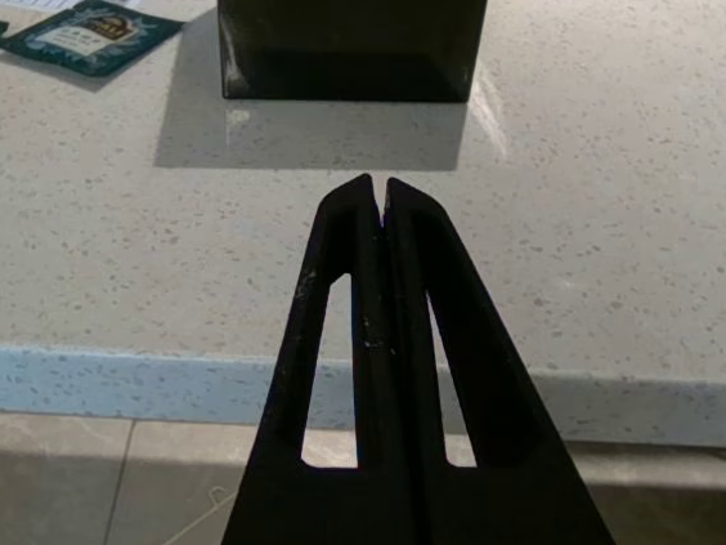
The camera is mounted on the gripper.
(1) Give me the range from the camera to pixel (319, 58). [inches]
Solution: Approximately 17.0 inches
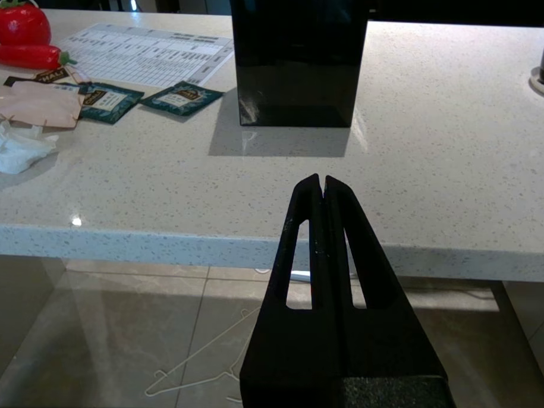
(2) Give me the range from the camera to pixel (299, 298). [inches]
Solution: Approximately 49.0 inches
